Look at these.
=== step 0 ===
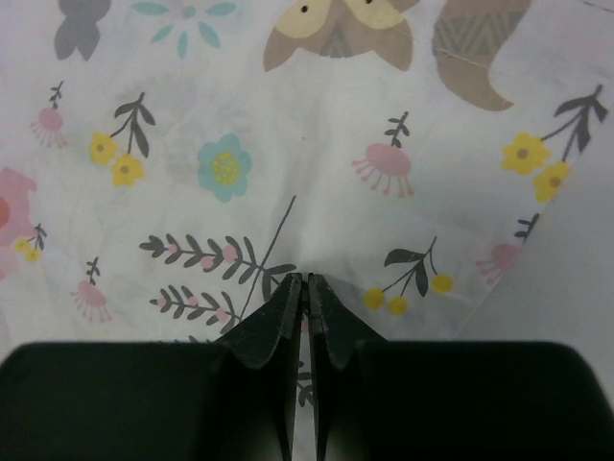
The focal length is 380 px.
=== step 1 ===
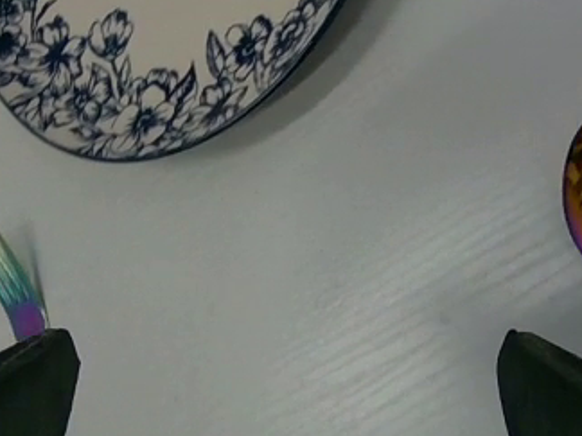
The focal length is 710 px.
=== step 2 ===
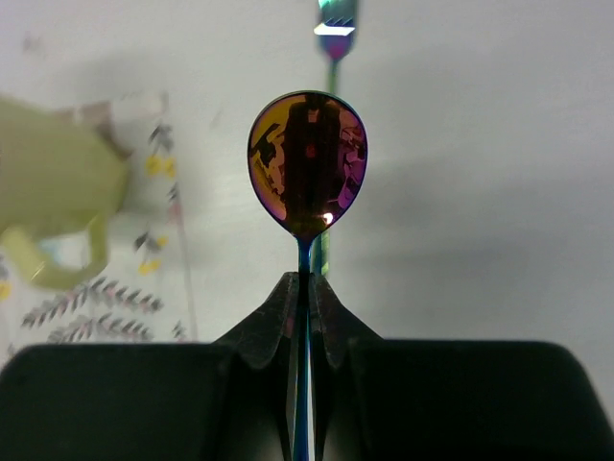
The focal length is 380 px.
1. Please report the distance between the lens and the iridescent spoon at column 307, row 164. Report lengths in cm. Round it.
12 cm.
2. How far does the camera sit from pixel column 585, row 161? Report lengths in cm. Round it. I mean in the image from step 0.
13 cm.
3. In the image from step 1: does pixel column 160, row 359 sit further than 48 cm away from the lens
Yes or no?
No.
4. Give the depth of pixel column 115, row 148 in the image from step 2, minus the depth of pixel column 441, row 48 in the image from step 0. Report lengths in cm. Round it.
13 cm.
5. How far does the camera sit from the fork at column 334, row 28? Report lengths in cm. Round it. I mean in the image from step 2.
24 cm.
